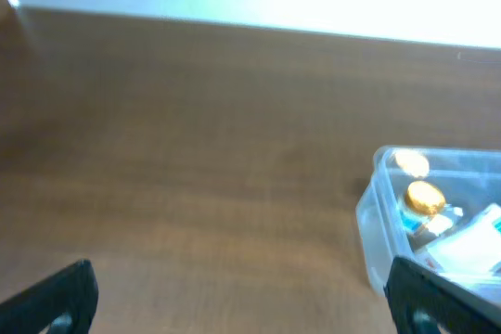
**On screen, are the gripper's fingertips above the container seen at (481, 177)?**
no

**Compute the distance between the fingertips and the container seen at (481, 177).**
approximately 35.6 centimeters

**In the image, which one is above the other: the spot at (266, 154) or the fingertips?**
the spot at (266, 154)

